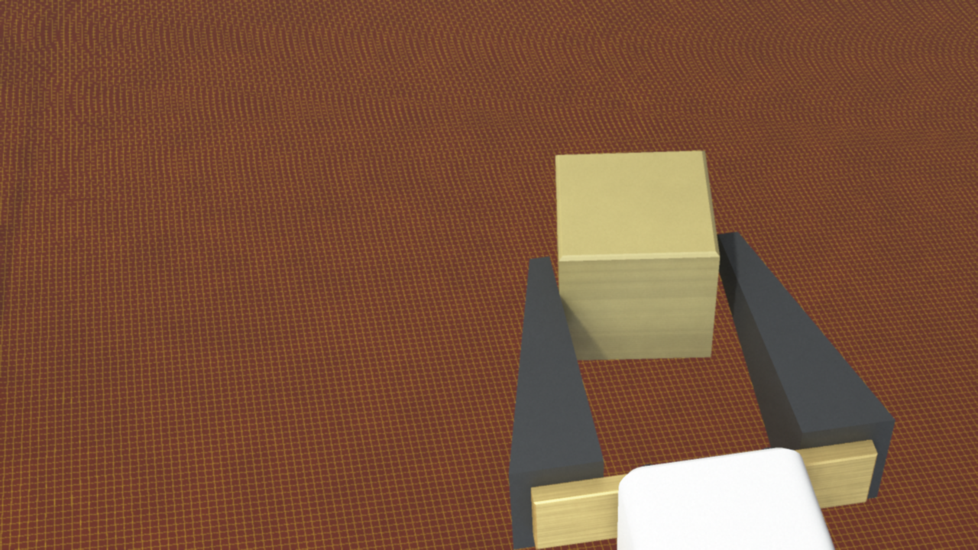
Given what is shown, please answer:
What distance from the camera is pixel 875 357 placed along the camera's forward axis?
185.7 centimetres

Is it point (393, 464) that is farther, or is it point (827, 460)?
point (393, 464)

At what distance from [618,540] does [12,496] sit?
130.1 centimetres

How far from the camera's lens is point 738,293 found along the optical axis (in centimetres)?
46.8

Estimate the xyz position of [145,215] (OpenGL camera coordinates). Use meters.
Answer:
(-0.461, 0.079, -1.962)

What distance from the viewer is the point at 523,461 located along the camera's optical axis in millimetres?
410

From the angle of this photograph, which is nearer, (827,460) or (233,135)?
(827,460)

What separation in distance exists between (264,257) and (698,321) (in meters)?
1.486

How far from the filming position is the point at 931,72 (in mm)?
2387

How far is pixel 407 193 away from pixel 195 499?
604 mm

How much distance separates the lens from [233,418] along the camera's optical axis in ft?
5.567

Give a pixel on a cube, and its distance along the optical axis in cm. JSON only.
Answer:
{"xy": [637, 254], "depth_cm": 45.6}

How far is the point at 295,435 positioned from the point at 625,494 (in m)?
1.317

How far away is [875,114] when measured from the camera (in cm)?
228.0

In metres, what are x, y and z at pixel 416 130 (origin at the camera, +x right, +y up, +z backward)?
(-0.108, 0.213, -2.157)

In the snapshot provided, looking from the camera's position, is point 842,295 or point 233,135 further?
point 233,135

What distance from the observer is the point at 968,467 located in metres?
1.723

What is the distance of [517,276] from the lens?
6.311 feet
